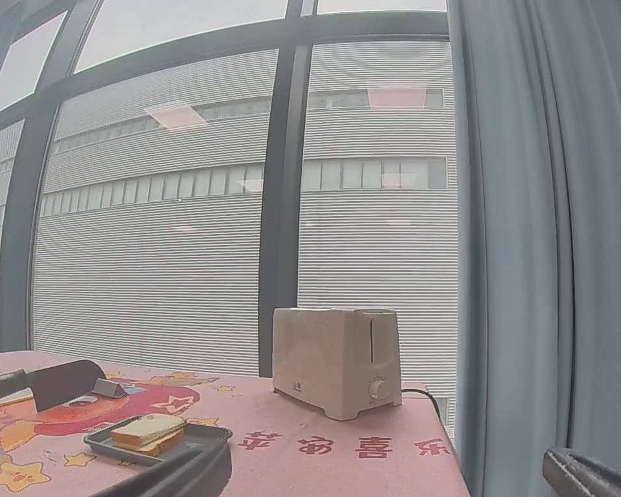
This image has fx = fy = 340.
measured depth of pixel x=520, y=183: 70.3 centimetres
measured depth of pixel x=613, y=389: 62.3 centimetres
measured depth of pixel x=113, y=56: 157.1 centimetres
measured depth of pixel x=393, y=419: 43.2 centimetres
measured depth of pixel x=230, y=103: 125.9 centimetres
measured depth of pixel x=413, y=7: 113.0 centimetres
